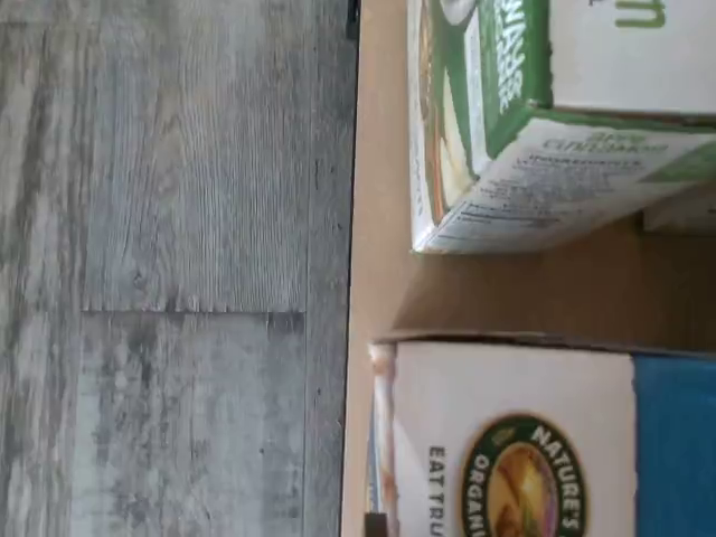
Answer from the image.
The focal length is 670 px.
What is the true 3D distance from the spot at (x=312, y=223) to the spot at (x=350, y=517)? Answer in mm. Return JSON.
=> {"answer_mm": 173}
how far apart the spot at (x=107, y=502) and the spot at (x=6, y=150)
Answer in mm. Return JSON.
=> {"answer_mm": 220}
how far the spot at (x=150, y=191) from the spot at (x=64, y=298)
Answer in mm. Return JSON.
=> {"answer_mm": 81}
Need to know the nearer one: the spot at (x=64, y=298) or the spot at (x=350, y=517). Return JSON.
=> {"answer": "spot at (x=350, y=517)"}
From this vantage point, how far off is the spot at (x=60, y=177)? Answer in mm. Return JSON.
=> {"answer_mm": 411}
